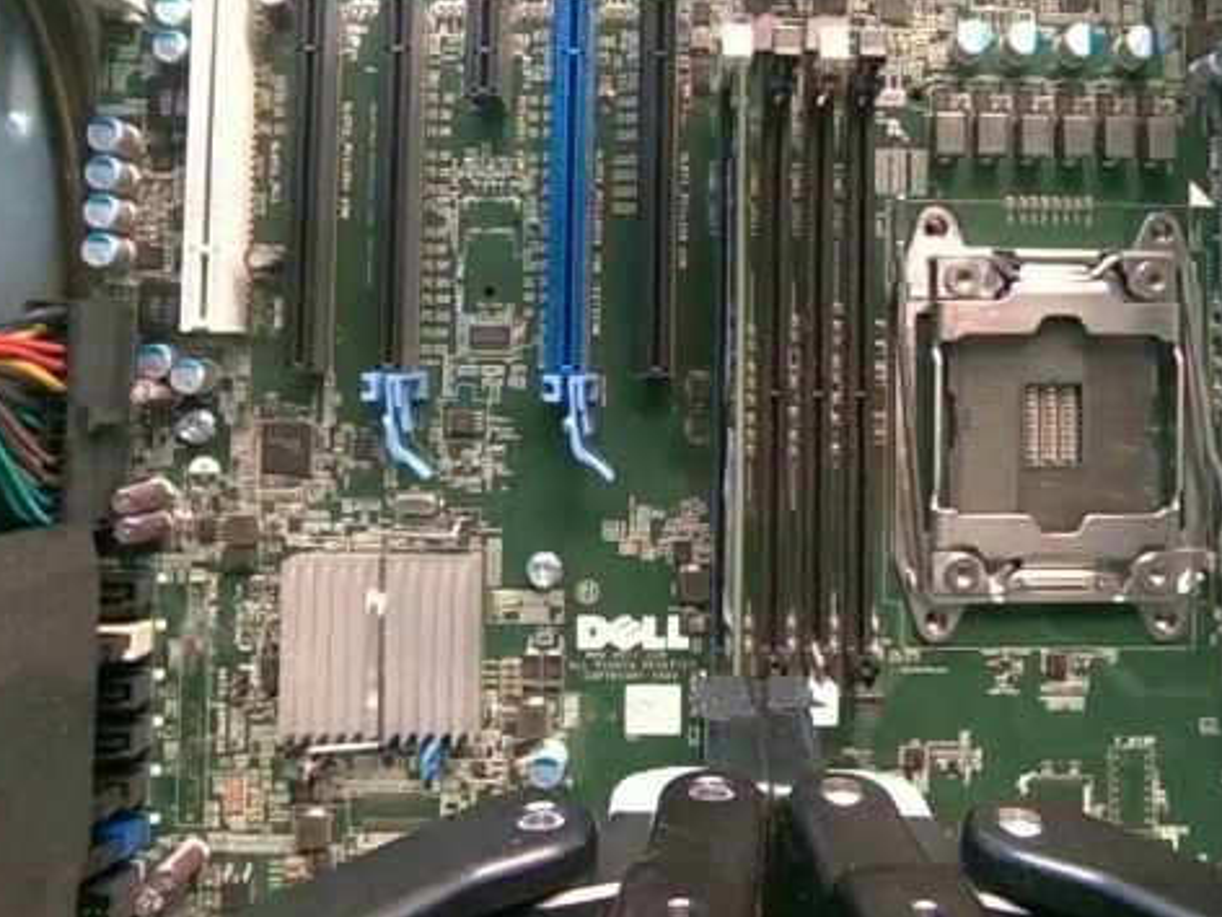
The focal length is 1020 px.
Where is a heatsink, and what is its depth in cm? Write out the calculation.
Position in the image: (381, 638)
Endpoints: (280, 648), (480, 648)
Size in pixels = 480 - 280 = 200 px
Actual size ≈ 4.4 cm
Depth = focal length · actual size / size in pixels = 1020 · 4.4 / 200 = 22.4 cm
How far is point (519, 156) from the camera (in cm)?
24.8
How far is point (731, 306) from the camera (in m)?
0.240
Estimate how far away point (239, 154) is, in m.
0.241
